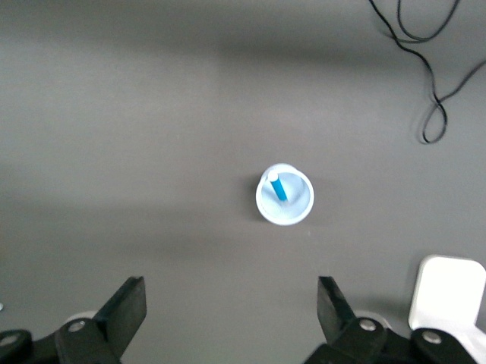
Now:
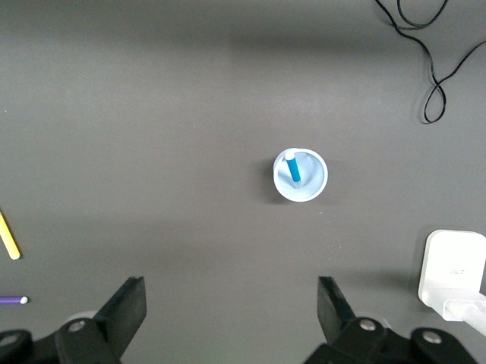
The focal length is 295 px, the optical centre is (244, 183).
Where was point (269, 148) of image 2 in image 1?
[255, 163]
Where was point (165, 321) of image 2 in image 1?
[142, 336]
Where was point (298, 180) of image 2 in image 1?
[284, 198]
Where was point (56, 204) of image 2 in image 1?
[34, 211]
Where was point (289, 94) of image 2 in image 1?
[279, 107]
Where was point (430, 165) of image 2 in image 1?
[427, 188]
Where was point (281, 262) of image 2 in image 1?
[265, 282]
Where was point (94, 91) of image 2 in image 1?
[75, 96]
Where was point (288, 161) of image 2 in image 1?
[272, 182]
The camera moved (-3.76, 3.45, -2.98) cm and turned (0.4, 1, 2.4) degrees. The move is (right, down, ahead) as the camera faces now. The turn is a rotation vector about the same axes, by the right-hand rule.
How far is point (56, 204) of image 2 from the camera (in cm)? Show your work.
Match in image 1: (34, 211)
Lens distortion: small
Without the rotation = (34, 211) rotated by (-0.4, -1, -2.4) degrees = (27, 222)
Parallax in x = 27 - 56 = -29 px
Pixels from centre = 27 - 244 = -217 px
Depth = (focal length · move right - pixels from centre · move ahead) / parallax = (295 · (-3.76) - (-217) · (-2.98)) / (-29) = (-1109.2 - 646.66) / (-29) = -1755.86 / (-29) = 60.5 cm
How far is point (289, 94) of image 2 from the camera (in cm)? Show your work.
Match in image 1: (279, 107)
Lens distortion: small
Without the rotation = (279, 107) rotated by (-0.4, -1, -2.4) degrees = (271, 108)
Parallax in x = 271 - 289 = -18 px
Pixels from centre = 271 - 244 = 27 px
Depth = (focal length · move right - pixels from centre · move ahead) / parallax = (295 · (-3.76) - 27 · (-2.98)) / (-18) = (-1109.2 - (-80.46)) / (-18) = -1028.74 / (-18) = 57.2 cm
